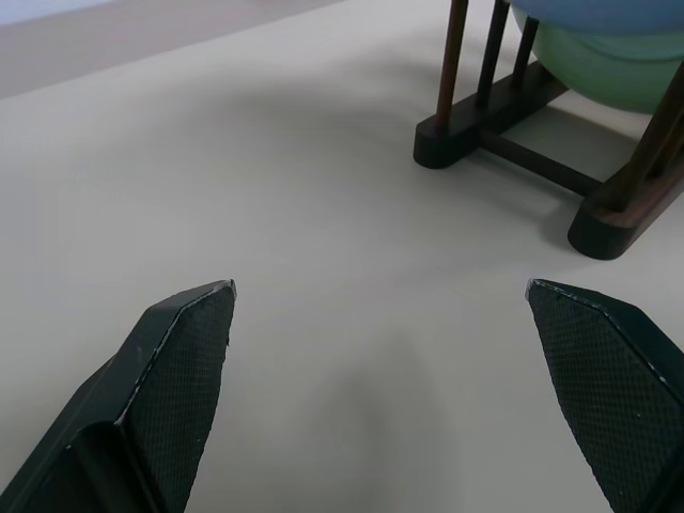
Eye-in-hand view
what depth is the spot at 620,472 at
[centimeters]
6.9 cm
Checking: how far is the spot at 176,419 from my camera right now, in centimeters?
6.8 cm
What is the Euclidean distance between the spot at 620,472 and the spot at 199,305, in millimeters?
80 mm
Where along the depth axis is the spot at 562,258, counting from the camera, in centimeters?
20.0 cm
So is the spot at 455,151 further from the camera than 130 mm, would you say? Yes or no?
yes
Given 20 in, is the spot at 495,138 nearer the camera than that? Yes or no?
yes
